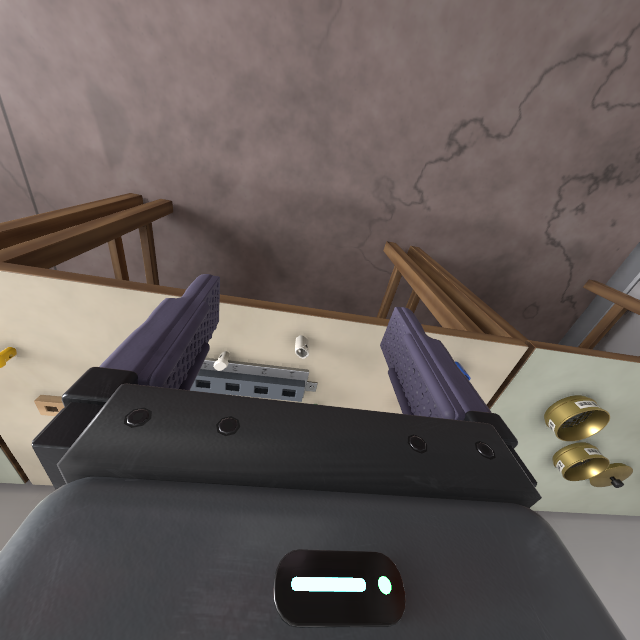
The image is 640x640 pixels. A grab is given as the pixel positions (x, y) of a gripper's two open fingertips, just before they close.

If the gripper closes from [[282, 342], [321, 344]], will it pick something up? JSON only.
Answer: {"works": true}

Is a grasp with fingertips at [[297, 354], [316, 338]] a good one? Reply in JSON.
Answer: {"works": true}

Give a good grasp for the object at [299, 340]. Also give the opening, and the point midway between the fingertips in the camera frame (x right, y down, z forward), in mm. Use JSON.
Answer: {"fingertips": [[293, 337], [311, 348]], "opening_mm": 39, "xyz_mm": [-31, 40, 474]}

